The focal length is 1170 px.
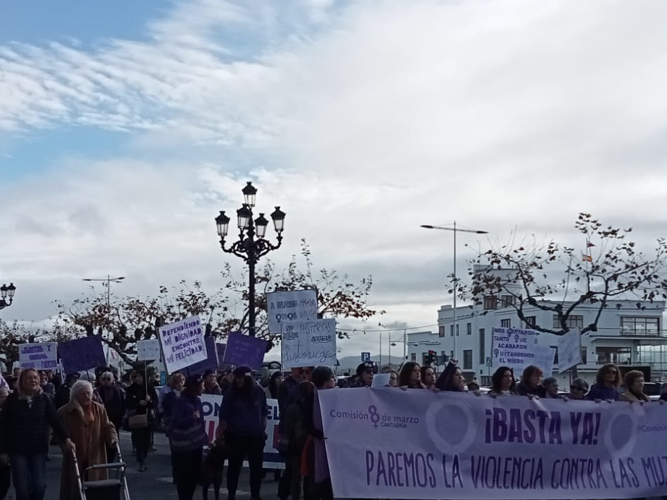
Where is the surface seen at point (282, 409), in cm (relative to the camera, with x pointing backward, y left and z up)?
(-1494, 66, -206)

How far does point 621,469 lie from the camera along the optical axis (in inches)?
629

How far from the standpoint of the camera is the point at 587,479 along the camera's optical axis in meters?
15.6

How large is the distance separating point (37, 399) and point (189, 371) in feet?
53.6

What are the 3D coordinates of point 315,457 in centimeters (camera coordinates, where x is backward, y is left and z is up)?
(-1371, 21, -246)

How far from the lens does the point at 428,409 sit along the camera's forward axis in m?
14.4

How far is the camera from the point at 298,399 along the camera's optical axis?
1408cm

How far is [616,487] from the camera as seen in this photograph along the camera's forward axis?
51.9ft

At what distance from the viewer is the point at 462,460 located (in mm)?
14631

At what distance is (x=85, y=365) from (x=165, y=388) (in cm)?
235

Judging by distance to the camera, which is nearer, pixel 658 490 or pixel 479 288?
pixel 658 490

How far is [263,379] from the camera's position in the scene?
1173 inches

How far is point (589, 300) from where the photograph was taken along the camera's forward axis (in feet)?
134

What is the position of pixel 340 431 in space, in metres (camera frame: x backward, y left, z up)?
(-13.87, -0.08, -2.18)

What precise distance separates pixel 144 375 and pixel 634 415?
1039 cm

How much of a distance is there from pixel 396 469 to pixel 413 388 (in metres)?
1.14

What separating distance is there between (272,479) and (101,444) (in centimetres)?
758

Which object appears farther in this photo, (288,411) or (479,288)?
(479,288)

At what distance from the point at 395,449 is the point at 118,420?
34.5 ft

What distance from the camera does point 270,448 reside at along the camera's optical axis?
1868 cm
